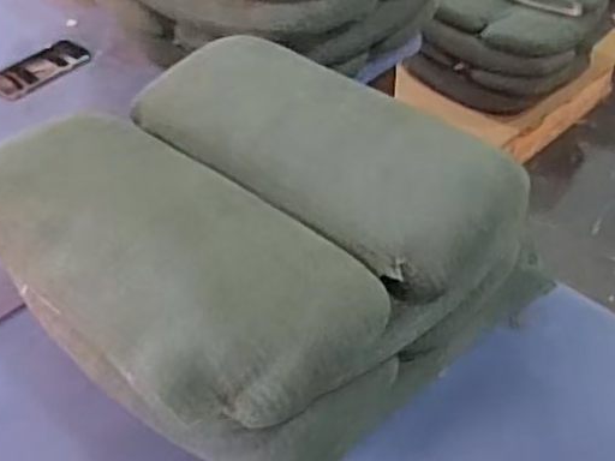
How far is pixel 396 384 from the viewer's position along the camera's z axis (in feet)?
2.632

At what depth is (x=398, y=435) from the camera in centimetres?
80.6

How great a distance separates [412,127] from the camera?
829mm

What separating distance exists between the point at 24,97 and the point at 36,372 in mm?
560

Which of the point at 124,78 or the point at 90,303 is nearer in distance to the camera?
the point at 90,303

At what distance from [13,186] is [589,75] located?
79.68 inches

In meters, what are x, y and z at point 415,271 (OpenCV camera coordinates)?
(0.097, 0.038, 0.714)

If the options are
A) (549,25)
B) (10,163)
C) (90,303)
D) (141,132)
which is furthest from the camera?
(549,25)

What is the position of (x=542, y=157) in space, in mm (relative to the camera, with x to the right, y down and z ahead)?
(716, -222, 2398)

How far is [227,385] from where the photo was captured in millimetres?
600

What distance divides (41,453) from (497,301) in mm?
516

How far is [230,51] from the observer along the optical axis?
960 mm

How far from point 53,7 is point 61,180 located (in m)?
0.796

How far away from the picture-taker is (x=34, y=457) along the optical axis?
32.00 inches

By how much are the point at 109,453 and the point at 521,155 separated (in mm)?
1747

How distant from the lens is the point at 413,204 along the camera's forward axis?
755 mm

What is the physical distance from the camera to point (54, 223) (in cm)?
73.4

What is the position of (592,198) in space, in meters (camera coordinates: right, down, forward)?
(0.819, -0.091, 2.256)

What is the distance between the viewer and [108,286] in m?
0.685

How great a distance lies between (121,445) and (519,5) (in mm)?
1888

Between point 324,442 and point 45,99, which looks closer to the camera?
point 324,442

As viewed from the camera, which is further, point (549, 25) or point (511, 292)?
point (549, 25)

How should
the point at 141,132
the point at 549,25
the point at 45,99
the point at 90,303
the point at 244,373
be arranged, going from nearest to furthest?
the point at 244,373 < the point at 90,303 < the point at 141,132 < the point at 45,99 < the point at 549,25
